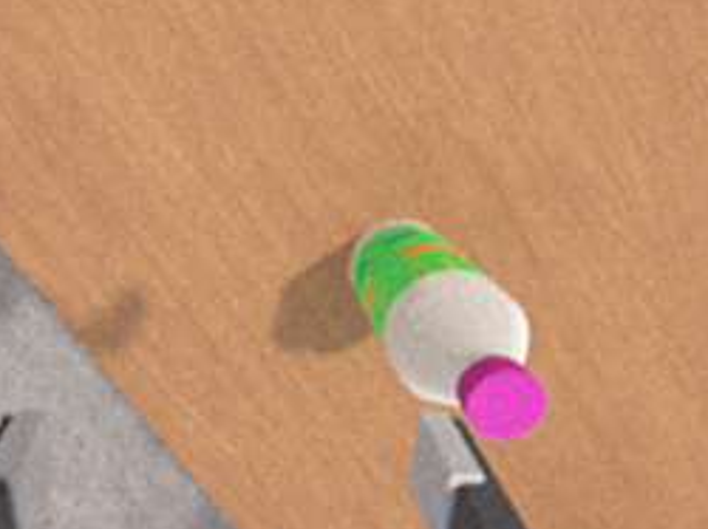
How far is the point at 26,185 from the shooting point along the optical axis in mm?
333

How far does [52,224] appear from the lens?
1.127 feet

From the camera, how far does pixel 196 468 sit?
1.378ft

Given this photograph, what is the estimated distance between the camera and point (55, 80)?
1.043ft

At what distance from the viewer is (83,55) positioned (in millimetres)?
317

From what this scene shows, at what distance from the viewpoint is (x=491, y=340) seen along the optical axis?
25.7 centimetres

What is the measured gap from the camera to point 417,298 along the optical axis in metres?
0.277
